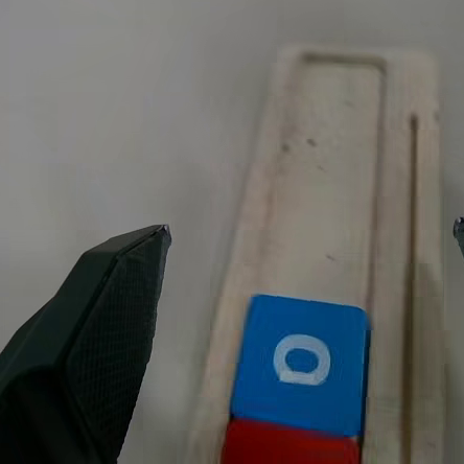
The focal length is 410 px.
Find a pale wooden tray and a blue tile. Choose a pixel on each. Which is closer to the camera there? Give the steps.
Pale wooden tray: at (338, 224), depth ≈ 12.4 cm
Blue tile: at (303, 356), depth ≈ 10.0 cm
Depths: 10.0 < 12.4
Closer to the camera: blue tile
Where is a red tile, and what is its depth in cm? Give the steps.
Location: (252, 442)
Edge pixels: (226, 441), (352, 441)
Apparent span = 352 - 226 = 126 px
Physical span ≈ 2.8 cm
Depth = focal length × physical span / apparent span = 410 × 2.8 / 126 = 9.1 cm
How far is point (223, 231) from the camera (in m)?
0.125
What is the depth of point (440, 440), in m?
0.096
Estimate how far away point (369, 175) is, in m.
0.130
